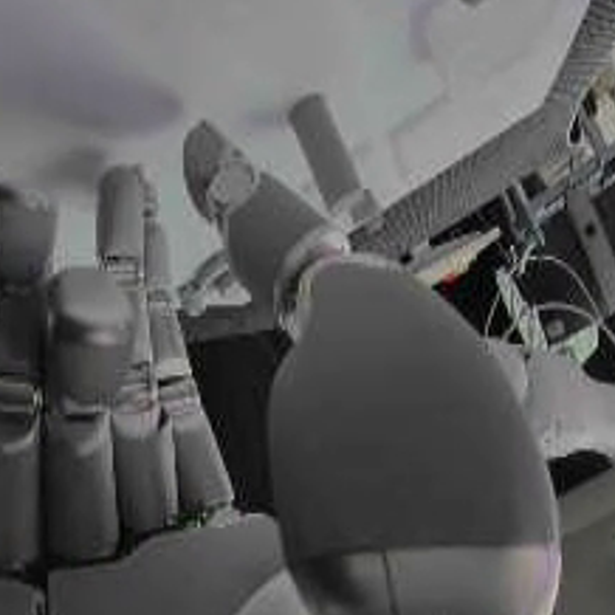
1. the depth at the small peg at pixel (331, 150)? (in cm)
Roughly 13.9 cm.
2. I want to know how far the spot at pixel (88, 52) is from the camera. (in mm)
Roughly 75 mm.
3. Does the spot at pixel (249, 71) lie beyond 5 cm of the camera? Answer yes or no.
Yes.
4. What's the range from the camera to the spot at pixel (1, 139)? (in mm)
Roughly 79 mm.
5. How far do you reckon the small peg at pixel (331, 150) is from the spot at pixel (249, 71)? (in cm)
Roughly 4.0 cm.
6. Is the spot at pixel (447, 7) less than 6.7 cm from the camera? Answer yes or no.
No.
